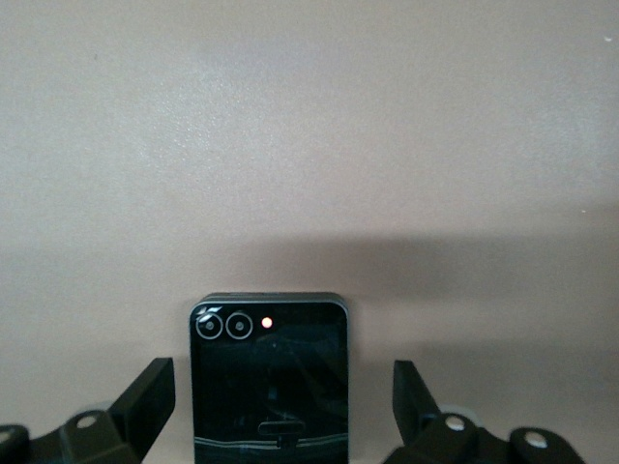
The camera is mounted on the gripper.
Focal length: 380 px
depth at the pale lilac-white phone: not in this picture
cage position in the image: not found
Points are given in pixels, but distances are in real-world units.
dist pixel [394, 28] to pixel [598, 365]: 187 mm
